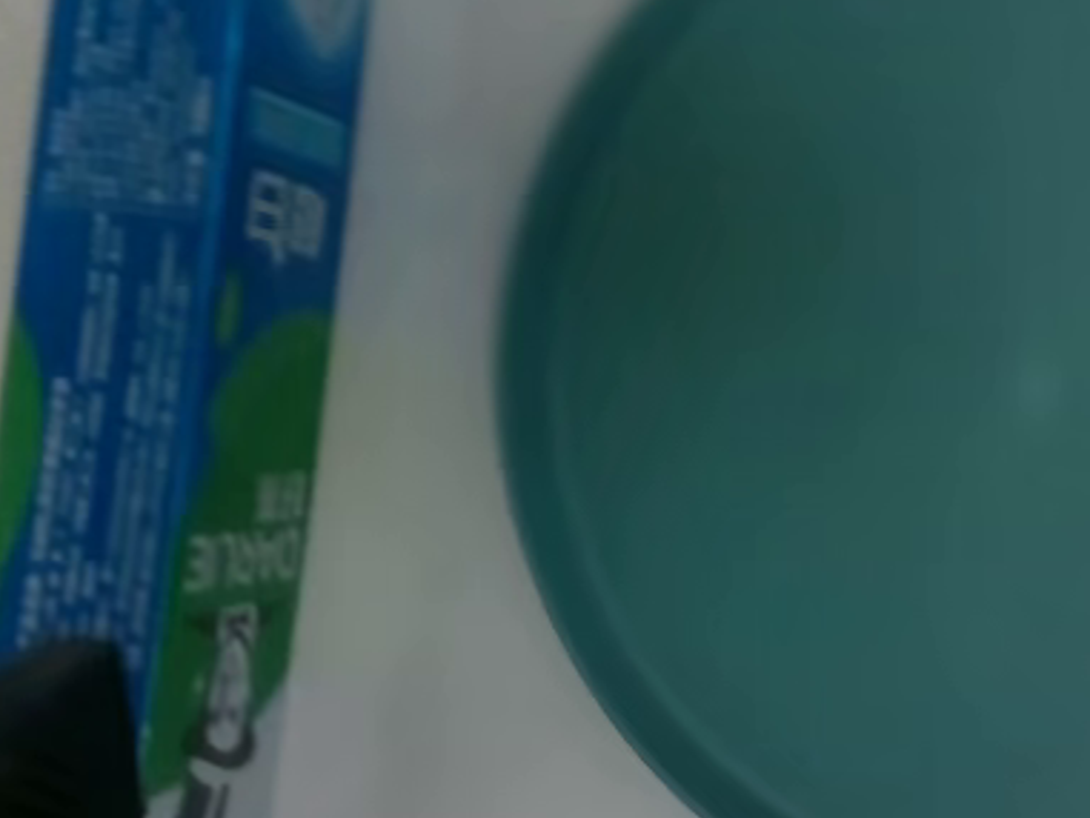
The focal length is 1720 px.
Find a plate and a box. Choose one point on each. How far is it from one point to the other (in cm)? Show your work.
Plate: pixel (1042, 393), depth ~ 35.6 cm
Box: pixel (170, 264), depth ~ 34.3 cm
Offset across the image ~ 17.8 cm
Depth offset = 35.6 - 34.3 = 1.3 cm
Distance = sqrt(offset across the image**2 + depth offset**2) = sqrt(17.8**2 + 1.3**2) = 17.8 cm
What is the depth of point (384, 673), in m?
0.39
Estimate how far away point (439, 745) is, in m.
0.38
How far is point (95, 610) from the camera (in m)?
0.34
